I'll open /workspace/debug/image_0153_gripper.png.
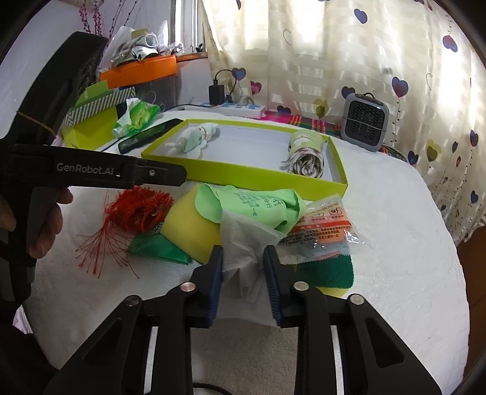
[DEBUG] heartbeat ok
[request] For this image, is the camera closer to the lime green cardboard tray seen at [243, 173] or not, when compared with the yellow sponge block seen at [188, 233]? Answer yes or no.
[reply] No.
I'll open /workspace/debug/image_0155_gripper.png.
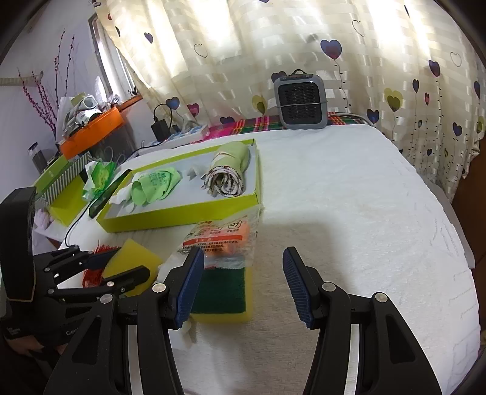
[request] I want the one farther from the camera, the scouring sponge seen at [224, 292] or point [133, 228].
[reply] Farther: point [133, 228]
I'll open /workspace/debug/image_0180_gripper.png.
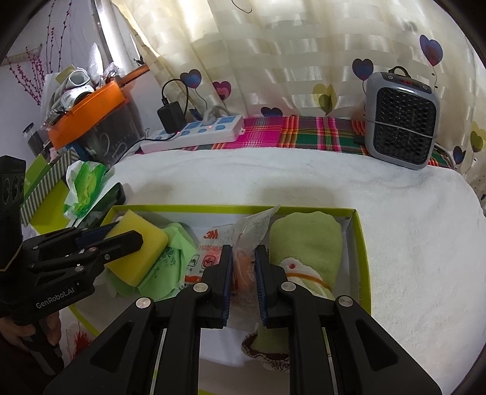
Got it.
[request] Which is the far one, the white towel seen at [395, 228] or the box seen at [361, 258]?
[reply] The white towel is further.
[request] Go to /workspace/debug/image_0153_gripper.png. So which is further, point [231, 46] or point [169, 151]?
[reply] Point [231, 46], it's more distant.
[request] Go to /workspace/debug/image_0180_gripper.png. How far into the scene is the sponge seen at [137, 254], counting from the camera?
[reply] 14 cm, roughly.
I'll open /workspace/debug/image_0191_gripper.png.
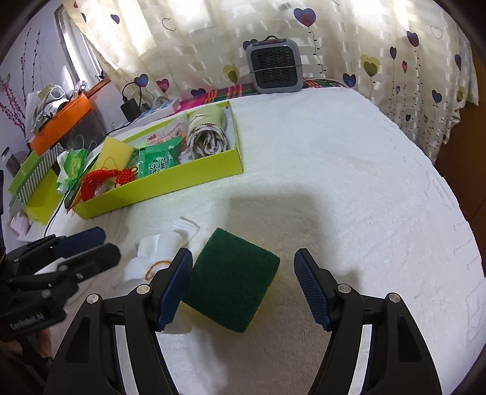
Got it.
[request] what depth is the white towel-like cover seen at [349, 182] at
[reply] Depth: 16 cm.
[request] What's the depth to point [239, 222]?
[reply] Around 17 cm.
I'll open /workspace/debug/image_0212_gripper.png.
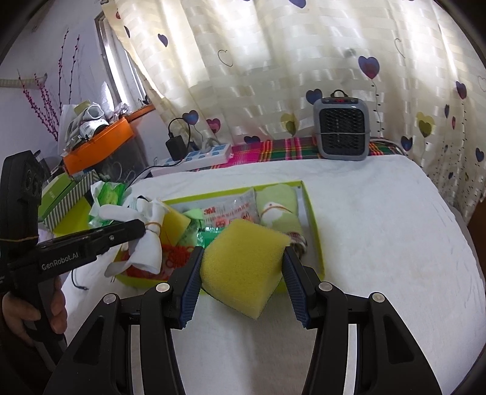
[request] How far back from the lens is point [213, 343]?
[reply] Point [213, 343] sits about 15 cm away.
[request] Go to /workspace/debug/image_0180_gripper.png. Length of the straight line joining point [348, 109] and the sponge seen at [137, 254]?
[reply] Best guess: 41 cm.
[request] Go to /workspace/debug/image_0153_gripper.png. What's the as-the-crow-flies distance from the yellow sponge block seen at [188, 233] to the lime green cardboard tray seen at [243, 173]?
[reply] They're about 11 cm apart.
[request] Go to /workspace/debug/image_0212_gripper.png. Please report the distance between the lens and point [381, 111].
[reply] About 36 cm from the camera.
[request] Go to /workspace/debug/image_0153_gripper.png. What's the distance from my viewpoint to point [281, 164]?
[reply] Its depth is about 27 cm.
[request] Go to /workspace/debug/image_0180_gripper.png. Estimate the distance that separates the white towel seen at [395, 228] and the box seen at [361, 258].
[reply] Around 8 cm.
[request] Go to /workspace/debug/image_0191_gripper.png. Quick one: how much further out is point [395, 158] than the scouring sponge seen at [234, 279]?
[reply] I'd say 6 cm.
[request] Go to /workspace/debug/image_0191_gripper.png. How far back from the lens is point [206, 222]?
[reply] About 17 cm from the camera.
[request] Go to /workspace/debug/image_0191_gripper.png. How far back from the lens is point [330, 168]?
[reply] It's about 18 cm away.
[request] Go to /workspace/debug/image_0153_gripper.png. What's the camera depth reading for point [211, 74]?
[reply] Close to 53 cm.
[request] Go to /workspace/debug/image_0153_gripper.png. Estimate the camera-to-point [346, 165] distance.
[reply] The depth is 29 cm.
